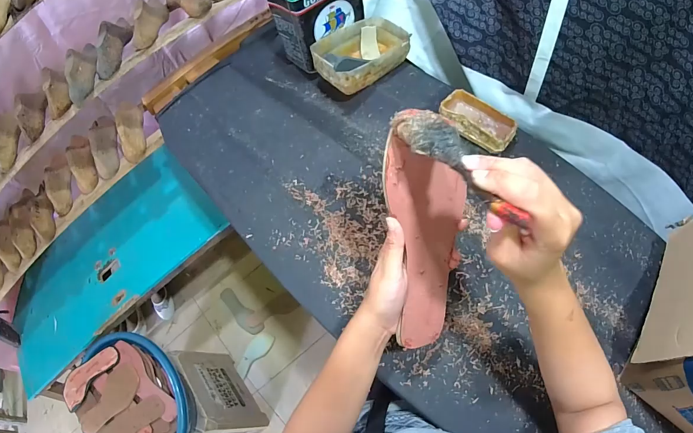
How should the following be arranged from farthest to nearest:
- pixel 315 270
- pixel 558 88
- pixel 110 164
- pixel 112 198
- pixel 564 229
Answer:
pixel 112 198
pixel 110 164
pixel 558 88
pixel 315 270
pixel 564 229

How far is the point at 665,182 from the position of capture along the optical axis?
0.54 m

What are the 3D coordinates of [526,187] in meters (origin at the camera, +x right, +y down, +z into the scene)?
(0.100, -0.016, 0.185)

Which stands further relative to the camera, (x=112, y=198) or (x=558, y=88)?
(x=112, y=198)

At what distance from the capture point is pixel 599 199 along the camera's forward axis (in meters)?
0.49

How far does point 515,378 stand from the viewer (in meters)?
0.40

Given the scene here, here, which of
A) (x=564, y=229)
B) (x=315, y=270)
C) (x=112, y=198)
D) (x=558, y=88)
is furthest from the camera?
(x=112, y=198)

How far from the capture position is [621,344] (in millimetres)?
401

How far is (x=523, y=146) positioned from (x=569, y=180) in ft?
0.32

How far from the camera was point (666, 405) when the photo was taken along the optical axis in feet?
0.95

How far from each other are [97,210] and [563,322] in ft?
3.91

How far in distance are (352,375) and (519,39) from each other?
64.3 centimetres

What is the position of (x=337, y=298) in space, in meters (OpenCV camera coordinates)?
(-0.012, 0.110, 0.480)

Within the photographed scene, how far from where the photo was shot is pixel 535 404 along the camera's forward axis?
1.238 feet

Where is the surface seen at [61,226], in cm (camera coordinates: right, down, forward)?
(-66.9, 2.3, 64.9)

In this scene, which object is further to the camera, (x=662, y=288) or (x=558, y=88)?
(x=558, y=88)

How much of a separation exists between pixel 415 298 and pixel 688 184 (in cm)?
67.0

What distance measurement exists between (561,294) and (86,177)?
0.86m

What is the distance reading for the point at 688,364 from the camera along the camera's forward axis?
0.23 meters

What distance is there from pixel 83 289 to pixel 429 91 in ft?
3.47

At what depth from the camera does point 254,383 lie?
1.25 metres

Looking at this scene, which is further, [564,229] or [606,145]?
[606,145]

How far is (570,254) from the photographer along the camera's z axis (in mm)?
478
